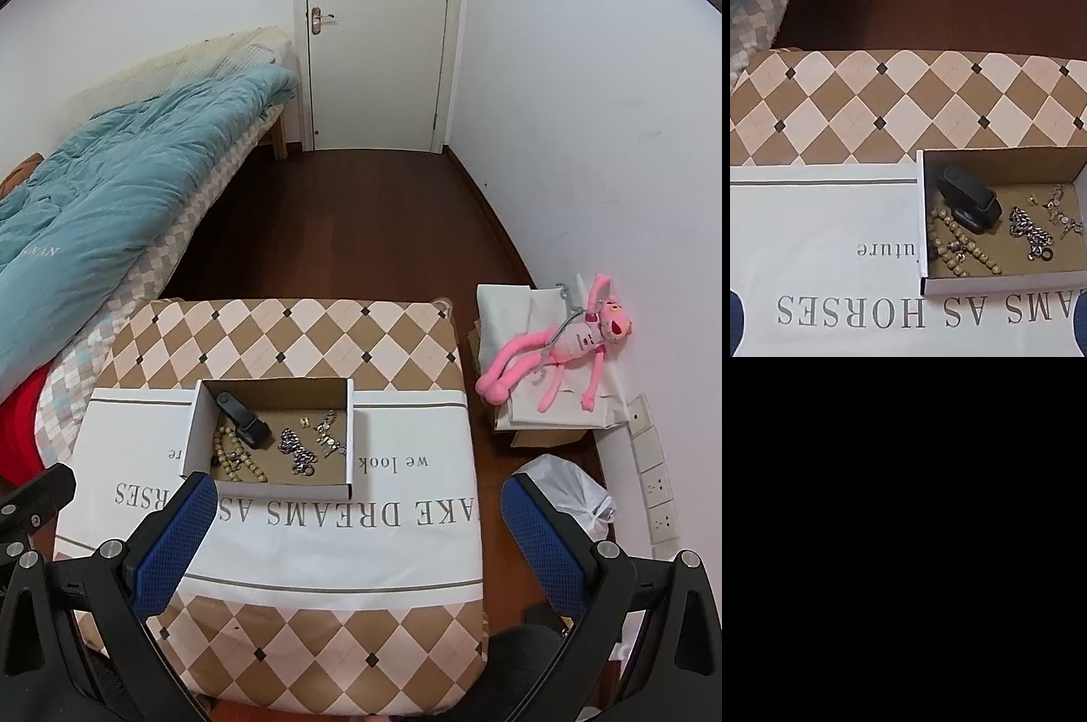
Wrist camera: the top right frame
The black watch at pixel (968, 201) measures 7.2 cm across.
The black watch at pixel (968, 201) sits 37.3 cm from the camera.
